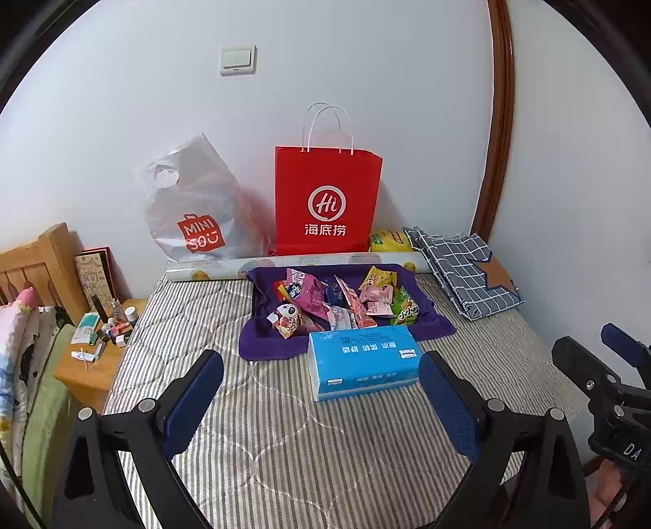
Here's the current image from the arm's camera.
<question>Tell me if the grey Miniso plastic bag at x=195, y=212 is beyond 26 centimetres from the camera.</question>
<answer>Yes.</answer>
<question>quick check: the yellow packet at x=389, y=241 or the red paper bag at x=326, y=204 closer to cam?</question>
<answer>red paper bag</answer>
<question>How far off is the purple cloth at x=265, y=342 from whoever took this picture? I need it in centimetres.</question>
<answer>35.6</answer>
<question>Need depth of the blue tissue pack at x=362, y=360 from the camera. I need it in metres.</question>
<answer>0.314</answer>
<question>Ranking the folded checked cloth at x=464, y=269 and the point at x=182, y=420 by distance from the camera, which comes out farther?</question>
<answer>folded checked cloth at x=464, y=269</answer>
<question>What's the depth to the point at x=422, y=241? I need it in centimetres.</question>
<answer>60.2</answer>
